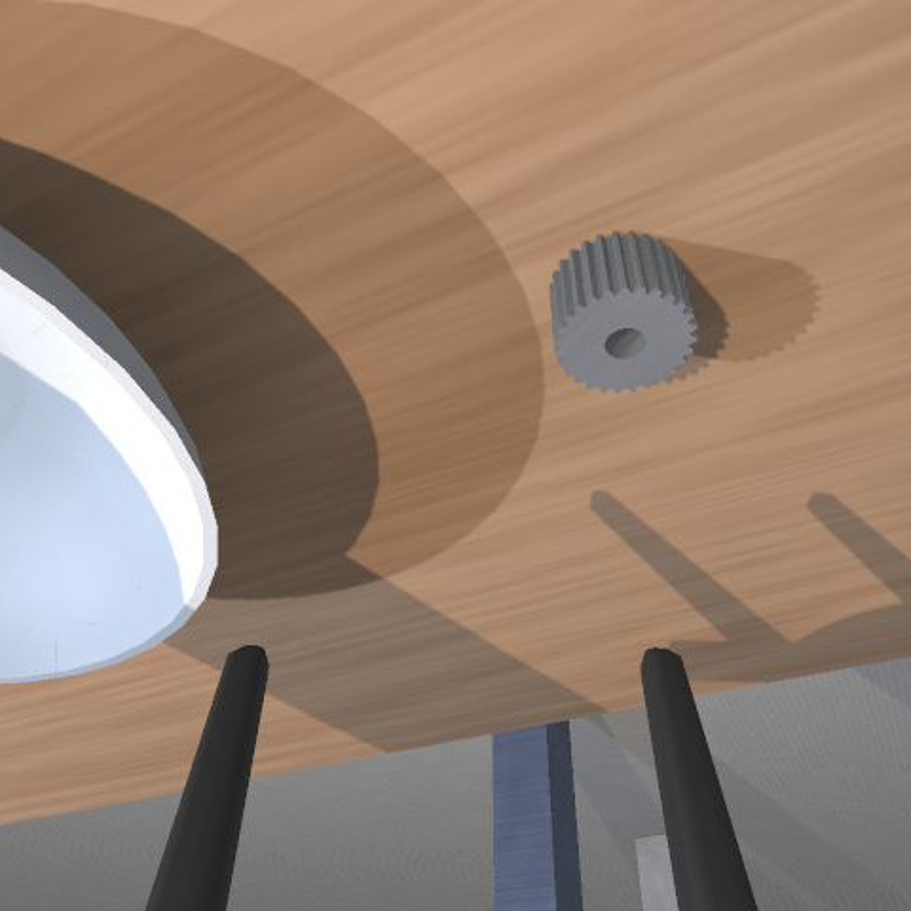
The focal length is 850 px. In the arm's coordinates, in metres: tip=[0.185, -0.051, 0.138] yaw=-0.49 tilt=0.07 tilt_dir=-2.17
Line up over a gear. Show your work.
Gear: pixel (621, 298)
Spot straight below the gripper: (461, 254)
Offset right in the image ~ 0.031 m
Offset up in the image ~ 0.004 m
Image right, in the arm's axes = (cos(yaw), sin(yaw)) = (cos(-0.49), sin(-0.49)) = (0.882, -0.471)
Image up, in the arm's axes = (-sin(yaw), cos(yaw)) = (0.471, 0.882)
Move = offset right * image right + offset up * image up = 0.031 * (0.882, -0.471) + 0.004 * (0.471, 0.882) = (0.029, -0.011) m
New position = tip + move = (0.185, -0.051) + (0.029, -0.011) = (0.214, -0.062) m
Length of the move = sqrt(0.029**2 + (-0.011)**2) = 0.031 m
Lined up already (within 0.02 m)? 0.031 >= 0.02, so no
